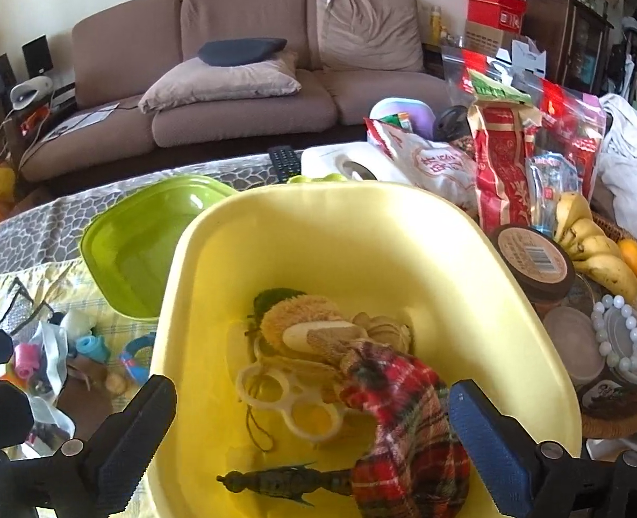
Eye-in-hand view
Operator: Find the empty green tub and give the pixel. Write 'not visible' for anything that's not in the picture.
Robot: <143, 242>
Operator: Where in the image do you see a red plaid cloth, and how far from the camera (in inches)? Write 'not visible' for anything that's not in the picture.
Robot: <406, 441>, 5.5 inches
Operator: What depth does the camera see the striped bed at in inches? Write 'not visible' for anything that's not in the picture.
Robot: not visible
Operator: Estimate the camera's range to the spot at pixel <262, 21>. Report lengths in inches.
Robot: ~49.4 inches.
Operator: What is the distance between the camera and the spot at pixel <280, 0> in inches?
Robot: ~48.2 inches.
